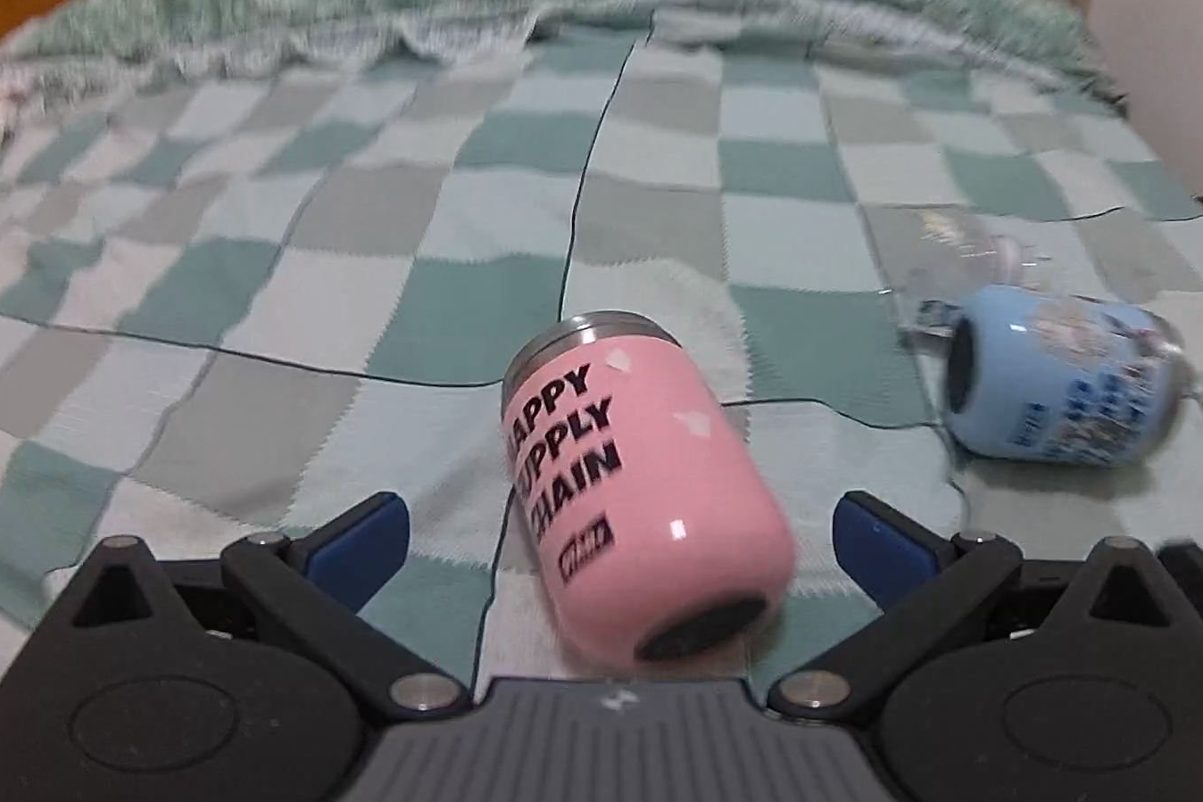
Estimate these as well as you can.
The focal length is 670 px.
To grasp the pink cup at pixel (640,492), what opening width is needed in meters? Round it. Number only.
0.08
Depth to the checked blanket at pixel (269,238), please. Use meters. Round it. Number only.
0.41
which is nearer, the pink cup at pixel (640,492) or the blue cup at pixel (1064,376)
pink cup
